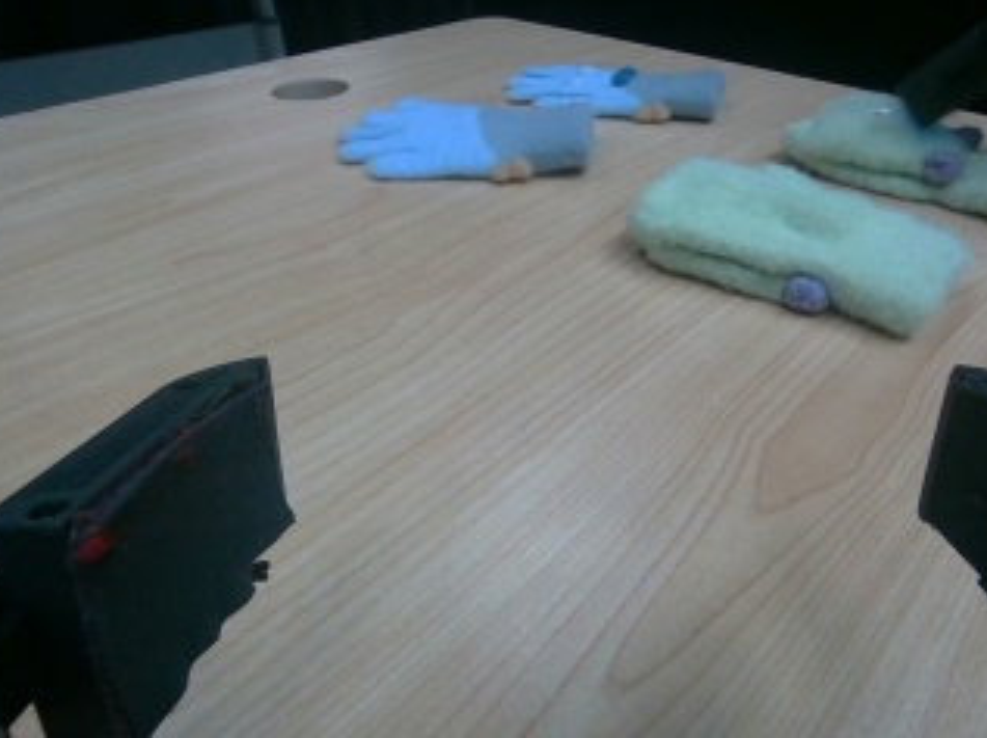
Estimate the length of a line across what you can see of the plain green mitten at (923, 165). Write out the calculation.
Physical span: about 3.4 cm
Edge pixels: (912, 199), (937, 125)
Apparent span = sqrt((937 - 912)^2 + (199 - 125)^2) = 78 px
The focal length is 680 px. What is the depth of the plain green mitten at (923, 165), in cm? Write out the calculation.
Distance = focal length * physical span / apparent span = 680 * 3.4 / 78 = 29.6 cm
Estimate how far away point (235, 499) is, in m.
0.082
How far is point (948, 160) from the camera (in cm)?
29.6
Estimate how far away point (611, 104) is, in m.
0.394
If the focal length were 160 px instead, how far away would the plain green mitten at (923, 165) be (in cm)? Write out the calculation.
Distance = focal length * physical span / apparent span = 160 * 3.4 / 78 = 7.0 cm
